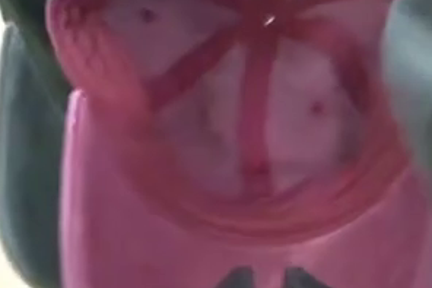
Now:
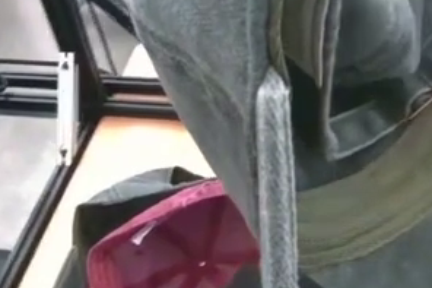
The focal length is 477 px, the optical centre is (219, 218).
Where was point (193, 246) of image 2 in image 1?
out of view
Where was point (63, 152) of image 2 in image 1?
out of view
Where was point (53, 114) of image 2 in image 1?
out of view
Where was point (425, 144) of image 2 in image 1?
out of view
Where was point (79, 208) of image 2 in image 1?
out of view
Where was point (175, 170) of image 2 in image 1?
out of view
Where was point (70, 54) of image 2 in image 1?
out of view
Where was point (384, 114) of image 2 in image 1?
out of view
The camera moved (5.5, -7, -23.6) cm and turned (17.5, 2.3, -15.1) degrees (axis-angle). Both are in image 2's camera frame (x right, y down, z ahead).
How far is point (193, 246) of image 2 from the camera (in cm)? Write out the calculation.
In image 1: out of view, so can't triangulate
Depth ~ 53.3 cm
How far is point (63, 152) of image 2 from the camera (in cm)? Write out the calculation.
In image 1: out of view, so can't triangulate
Depth ~ 67.6 cm
